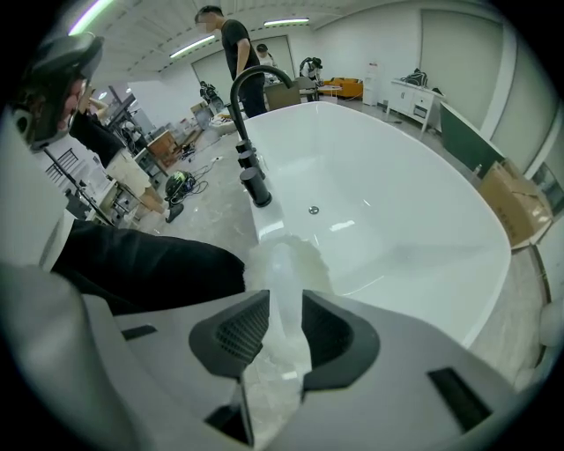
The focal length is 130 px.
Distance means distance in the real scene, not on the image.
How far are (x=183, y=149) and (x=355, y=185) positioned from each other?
341.9 centimetres

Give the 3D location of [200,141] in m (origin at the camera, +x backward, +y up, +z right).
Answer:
(-2.564, 2.014, -2.036)

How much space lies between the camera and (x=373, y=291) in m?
0.532

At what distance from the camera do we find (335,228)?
753mm

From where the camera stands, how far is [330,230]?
2.478 feet

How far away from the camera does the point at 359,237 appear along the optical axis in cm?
68.8

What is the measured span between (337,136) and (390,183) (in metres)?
0.518

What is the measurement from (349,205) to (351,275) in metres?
0.434

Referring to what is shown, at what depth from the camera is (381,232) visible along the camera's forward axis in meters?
0.657

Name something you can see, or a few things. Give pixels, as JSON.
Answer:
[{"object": "bathtub", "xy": [424, 228]}]

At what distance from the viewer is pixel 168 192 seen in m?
1.289

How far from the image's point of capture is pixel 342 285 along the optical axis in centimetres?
58.6

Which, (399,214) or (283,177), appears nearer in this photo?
(399,214)

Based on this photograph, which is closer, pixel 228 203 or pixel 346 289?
pixel 346 289

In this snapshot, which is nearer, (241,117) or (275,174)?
(241,117)

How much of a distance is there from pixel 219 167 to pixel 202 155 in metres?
0.891

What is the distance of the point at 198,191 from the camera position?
54.72 inches

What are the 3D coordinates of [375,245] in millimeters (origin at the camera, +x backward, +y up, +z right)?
(-639, -109, 491)
